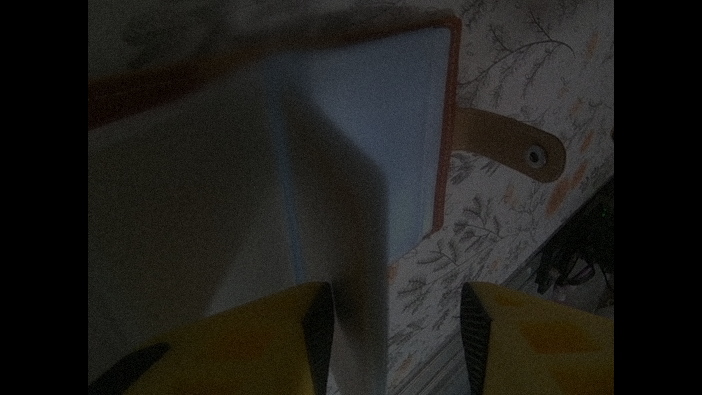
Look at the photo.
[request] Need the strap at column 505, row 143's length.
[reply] 5.0 centimetres
